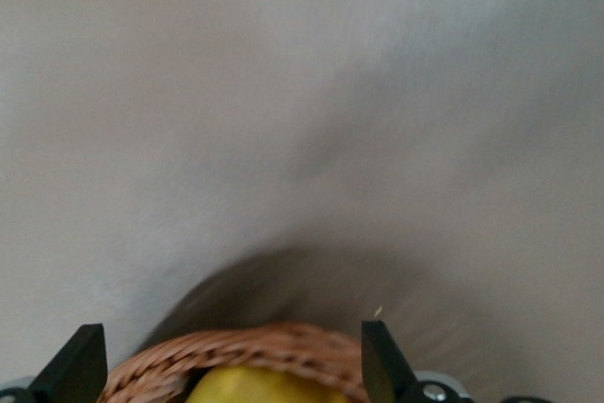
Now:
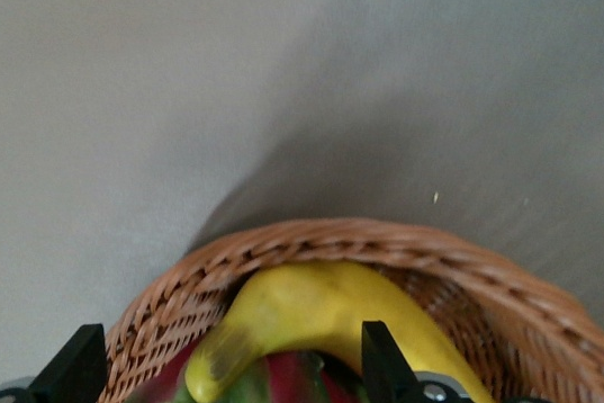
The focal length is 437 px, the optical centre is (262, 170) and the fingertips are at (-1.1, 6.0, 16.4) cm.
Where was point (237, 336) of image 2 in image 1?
out of view
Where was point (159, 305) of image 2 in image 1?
[131, 380]
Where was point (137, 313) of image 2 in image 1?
[113, 382]
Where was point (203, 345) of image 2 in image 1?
out of view
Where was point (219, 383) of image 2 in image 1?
out of view
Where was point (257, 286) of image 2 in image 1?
[215, 380]
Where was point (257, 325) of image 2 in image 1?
out of view
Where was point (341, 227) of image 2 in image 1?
[290, 344]
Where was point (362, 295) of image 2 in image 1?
out of view
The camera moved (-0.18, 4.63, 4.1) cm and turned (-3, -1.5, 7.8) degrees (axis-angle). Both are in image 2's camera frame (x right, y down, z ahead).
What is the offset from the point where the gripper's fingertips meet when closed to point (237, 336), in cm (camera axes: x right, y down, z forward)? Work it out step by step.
Match in image 1: out of view, so can't triangulate
Depth ≈ 16.6 cm
Right of the camera = (x - centre x) * depth / focal length = (237 - 262) * 16.6 / 437 = -0.9 cm
Down from the camera = (y - centre y) * depth / focal length = (336 - 170) * 16.6 / 437 = 6.3 cm
From the fingertips = (right, down, depth) - fingertips = (-0.9, 6.3, 16.6) - (-1.1, 6.0, 16.4) = (0.2, 0.3, 0.2) cm
Would closing now pinch that exact spot? yes
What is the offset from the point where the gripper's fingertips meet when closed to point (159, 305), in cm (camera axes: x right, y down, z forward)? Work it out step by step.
Match in image 1: (131, 380)
Lens distortion: small
With the camera's turn undone = (131, 380) rotated by (3, 1.5, -7.8) degrees = (174, 366)
Disparity in y = 366 - 305 = 61 px
Pixels from centre = 366 - 170 = 196 px
Depth = (focal length * move down - pixels from centre * move ahead) / disparity = (437 * 4.63 - 196 * 4.1) / 61 = (2023.31 - 803.6) / 61 = 1219.71 / 61 = 20.0 cm
Right of the camera = (x - centre x) * depth / focal length = (159 - 262) * 20.0 / 437 = -4.7 cm
Down from the camera = (y - centre y) * depth / focal length = (305 - 170) * 20.0 / 437 = 6.2 cm
From the fingertips = (right, down, depth) - fingertips = (-4.7, 6.2, 20.0) - (-1.1, 6.0, 16.4) = (-3.6, 0.2, 3.6) cm
Would closing now pinch that exact spot? no
